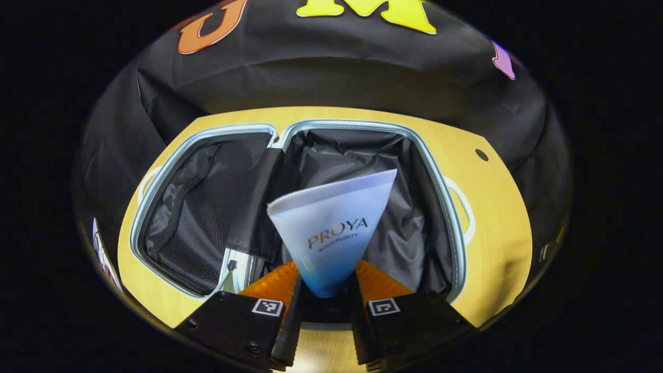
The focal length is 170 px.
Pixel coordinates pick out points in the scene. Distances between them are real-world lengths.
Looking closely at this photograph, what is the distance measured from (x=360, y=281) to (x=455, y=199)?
0.893 ft

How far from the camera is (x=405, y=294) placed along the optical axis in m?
0.071

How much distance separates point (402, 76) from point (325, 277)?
0.464 meters

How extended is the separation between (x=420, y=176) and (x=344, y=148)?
135 mm

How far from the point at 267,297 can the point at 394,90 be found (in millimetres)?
487

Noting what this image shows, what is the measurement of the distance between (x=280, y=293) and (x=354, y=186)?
8.5cm

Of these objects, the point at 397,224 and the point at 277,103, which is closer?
the point at 397,224

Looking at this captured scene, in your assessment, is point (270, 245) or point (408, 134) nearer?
point (270, 245)

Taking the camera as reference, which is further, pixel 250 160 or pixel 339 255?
pixel 250 160

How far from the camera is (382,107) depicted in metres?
0.391

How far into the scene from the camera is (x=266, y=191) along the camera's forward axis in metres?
0.165

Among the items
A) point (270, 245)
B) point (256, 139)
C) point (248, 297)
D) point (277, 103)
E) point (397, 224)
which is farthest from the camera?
point (277, 103)

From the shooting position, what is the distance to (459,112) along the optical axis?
34.4cm

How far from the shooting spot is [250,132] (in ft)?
0.802

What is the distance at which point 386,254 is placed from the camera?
0.594 feet

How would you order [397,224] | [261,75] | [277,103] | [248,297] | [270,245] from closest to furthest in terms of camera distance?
1. [248,297]
2. [270,245]
3. [397,224]
4. [261,75]
5. [277,103]

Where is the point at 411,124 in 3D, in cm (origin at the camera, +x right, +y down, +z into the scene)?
(21.4, -18.8, 37.6)

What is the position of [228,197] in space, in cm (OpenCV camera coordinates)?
(-13.9, 1.6, 19.2)

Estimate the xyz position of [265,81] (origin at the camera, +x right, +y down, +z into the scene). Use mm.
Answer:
(-173, -316, 326)

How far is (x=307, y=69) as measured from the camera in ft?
0.996

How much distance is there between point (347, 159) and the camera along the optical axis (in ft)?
0.889

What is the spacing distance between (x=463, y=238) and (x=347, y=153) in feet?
0.749

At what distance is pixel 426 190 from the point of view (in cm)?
19.0
